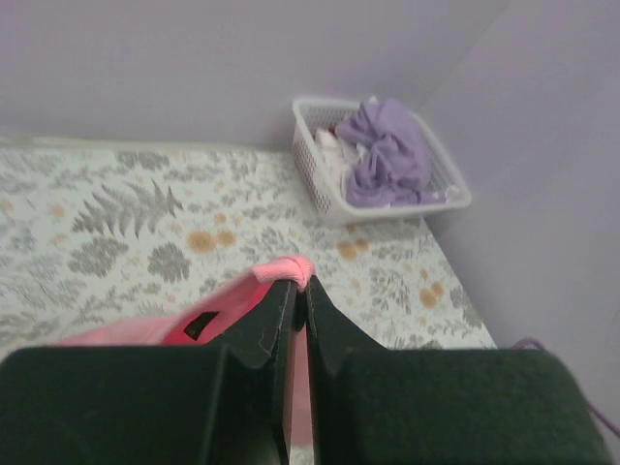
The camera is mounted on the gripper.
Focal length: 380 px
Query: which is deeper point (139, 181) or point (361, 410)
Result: The more distant is point (139, 181).
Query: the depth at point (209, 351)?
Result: I'd say 3.3 centimetres.
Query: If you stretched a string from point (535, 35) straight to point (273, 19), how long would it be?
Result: The distance is about 46.5 centimetres.
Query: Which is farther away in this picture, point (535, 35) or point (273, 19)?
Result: Looks like point (535, 35).
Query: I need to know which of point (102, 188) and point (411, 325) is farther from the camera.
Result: Point (411, 325), by depth.
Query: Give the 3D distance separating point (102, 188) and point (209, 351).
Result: About 59.5 centimetres.
